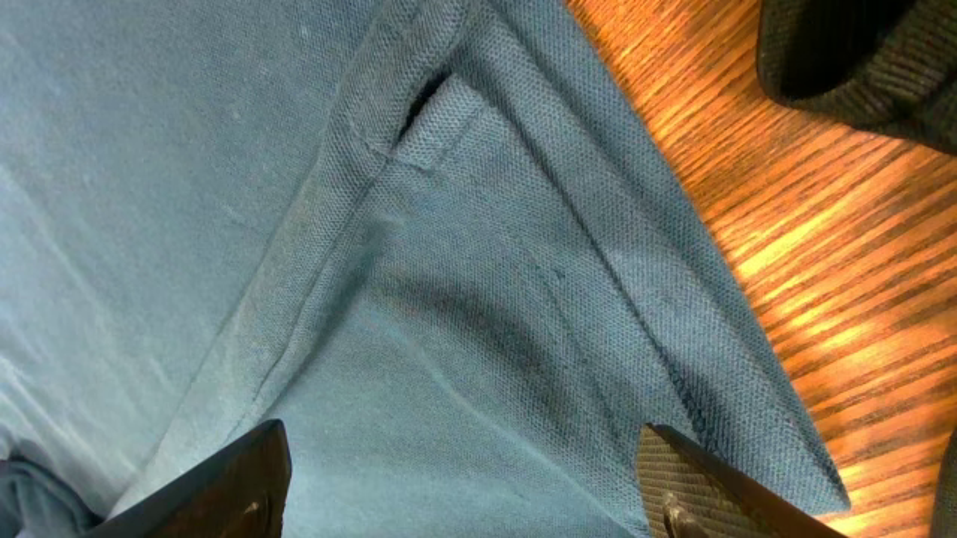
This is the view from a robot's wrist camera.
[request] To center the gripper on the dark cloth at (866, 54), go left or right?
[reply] right
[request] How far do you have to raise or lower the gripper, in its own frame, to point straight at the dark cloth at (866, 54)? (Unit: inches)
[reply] 2.8 in up
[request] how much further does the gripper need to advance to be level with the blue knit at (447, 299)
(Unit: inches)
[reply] ~2.2 in
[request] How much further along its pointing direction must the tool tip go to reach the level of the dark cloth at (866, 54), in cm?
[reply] ~1.2 cm
